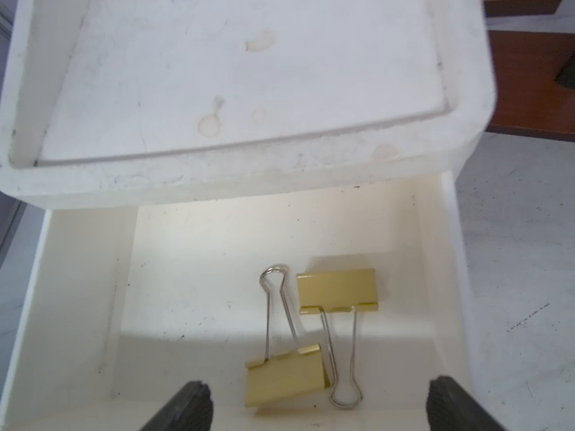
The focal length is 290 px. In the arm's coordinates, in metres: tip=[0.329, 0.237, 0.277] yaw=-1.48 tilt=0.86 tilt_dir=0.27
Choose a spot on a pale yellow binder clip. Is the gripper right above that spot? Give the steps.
Pale yellow binder clip: at (285, 375)
Where the gripper would land: (349, 374)
Gap right in the picture: about -0.039 m
Gap up in the picture: about -0.001 m
Picture right, in the arm's axes = (cos(yaw), sin(yaw)) = (cos(-1.48), sin(-1.48)) = (0.091, -0.996)
Picture up, in the arm's axes = (-sin(yaw), cos(yaw)) = (0.996, 0.091)
Move = gap right * picture right + gap up * picture up = -0.039 * (0.091, -0.996) + (-0.001) * (0.996, 0.091) = (-0.005, 0.039) m
Goal = tip + move = (0.329, 0.237) + (-0.005, 0.039) = (0.324, 0.276) m
Length of the move = sqrt((-0.005)^2 + 0.039^2) = 0.039 m
Lined up (within 0.02 m)? 0.039 >= 0.02, so no
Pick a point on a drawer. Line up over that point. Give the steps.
Drawer: at (143, 312)
Where the gripper would land: (349, 374)
Gap right in the picture: about -0.155 m
Gap up in the picture: about 0.037 m
Picture right, in the arm's axes = (cos(yaw), sin(yaw)) = (cos(-1.48), sin(-1.48)) = (0.091, -0.996)
Picture up, in the arm's axes = (-sin(yaw), cos(yaw)) = (0.996, 0.091)
Move = gap right * picture right + gap up * picture up = -0.155 * (0.091, -0.996) + 0.037 * (0.996, 0.091) = (0.023, 0.158) m
Goal = tip + move = (0.329, 0.237) + (0.023, 0.158) = (0.352, 0.395) m
Length of the move = sqrt(0.023^2 + 0.158^2) = 0.160 m
Lined up before moving (within 0.02 m)? 0.160 >= 0.02, so no
